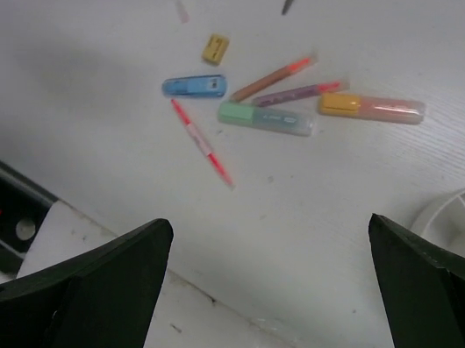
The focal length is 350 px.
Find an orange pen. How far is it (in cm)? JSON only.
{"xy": [306, 62], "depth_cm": 41.8}
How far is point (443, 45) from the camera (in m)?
0.394
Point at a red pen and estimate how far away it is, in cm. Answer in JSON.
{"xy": [193, 131], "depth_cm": 43.5}
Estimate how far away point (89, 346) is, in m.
0.087
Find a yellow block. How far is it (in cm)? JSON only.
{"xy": [218, 43], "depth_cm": 43.3}
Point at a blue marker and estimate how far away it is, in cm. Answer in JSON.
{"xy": [208, 85], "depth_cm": 42.8}
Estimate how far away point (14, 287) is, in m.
0.077
